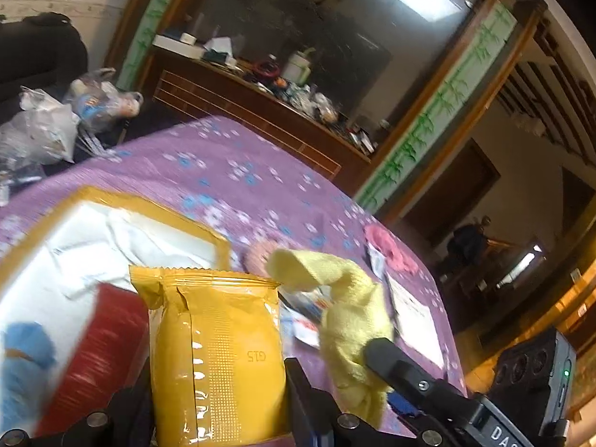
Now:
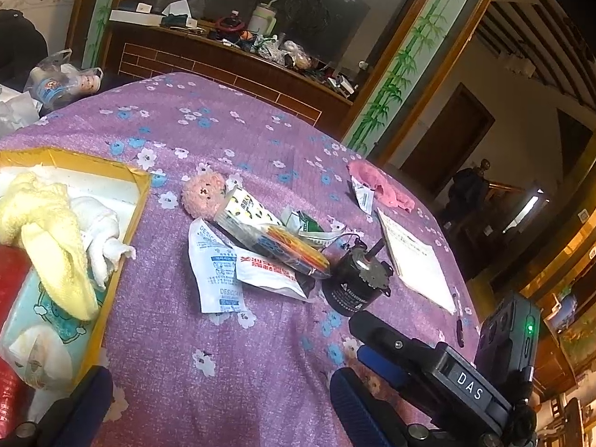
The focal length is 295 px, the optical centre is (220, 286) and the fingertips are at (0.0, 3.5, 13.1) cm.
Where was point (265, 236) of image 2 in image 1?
[312, 303]
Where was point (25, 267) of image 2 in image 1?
[141, 314]
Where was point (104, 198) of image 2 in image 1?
[184, 252]
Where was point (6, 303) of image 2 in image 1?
[129, 346]
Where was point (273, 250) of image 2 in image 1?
[317, 315]
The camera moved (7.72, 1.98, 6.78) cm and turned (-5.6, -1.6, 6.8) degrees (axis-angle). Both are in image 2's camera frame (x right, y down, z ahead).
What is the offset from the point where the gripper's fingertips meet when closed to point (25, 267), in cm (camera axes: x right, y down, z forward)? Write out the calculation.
Match in image 1: (141, 314)
Lens distortion: too large to triangulate
Estimated depth ≈ 16.5 cm
Right of the camera ≈ -13.1 cm
Down from the camera ≈ -1.3 cm
From the fingertips = (right, down, depth) - fingertips = (-13.1, -1.3, 16.5) - (0.0, 3.5, 13.1) = (-13.1, -4.8, 3.4) cm
Between the fingers? no
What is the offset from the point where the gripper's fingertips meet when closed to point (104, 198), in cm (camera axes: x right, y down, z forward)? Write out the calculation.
Match in image 1: (184, 252)
Lens distortion: too large to triangulate
Estimated depth ≈ 27.8 cm
Right of the camera ≈ -12.0 cm
Down from the camera ≈ -9.1 cm
From the fingertips = (right, down, depth) - fingertips = (-12.0, -9.1, 27.8) - (0.0, 3.5, 13.1) = (-12.0, -12.6, 14.7) cm
Between the fingers? no
